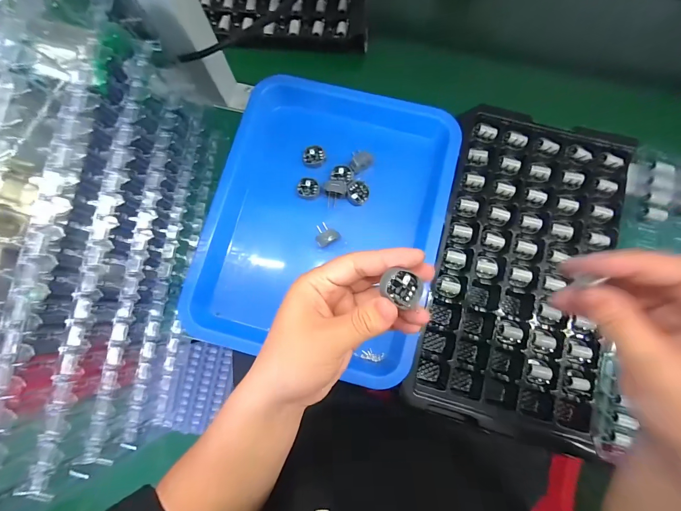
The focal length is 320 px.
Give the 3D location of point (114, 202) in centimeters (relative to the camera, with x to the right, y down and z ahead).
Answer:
(-18.5, -4.3, 26.1)

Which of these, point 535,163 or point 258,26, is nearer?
point 258,26

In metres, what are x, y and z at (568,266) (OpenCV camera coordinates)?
(0.153, 0.007, 0.214)

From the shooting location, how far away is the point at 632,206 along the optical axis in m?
0.386

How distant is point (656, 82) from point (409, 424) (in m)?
1.769

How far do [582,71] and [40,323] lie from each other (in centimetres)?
204.7

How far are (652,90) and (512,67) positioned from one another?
1.950ft

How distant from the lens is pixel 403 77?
1909mm

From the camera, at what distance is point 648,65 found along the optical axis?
1303 millimetres

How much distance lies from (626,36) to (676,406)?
5.849 ft

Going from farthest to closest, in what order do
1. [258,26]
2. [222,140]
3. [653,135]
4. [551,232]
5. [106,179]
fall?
[653,135] > [222,140] > [551,232] > [258,26] > [106,179]

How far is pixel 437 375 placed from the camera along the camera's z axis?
0.366m

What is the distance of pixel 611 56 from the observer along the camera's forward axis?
54.51 inches

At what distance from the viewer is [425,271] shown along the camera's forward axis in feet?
0.725

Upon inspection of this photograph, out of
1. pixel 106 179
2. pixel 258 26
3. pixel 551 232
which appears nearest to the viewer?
pixel 106 179

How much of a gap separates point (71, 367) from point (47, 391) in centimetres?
1.9

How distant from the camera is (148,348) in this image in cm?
31.3

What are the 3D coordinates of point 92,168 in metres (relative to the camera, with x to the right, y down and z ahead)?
(-0.190, -0.067, 0.244)

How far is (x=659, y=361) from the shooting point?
17.7 centimetres

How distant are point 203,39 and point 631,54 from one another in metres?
1.779

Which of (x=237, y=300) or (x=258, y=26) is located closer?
(x=258, y=26)

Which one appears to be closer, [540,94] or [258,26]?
[258,26]

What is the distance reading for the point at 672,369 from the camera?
174mm
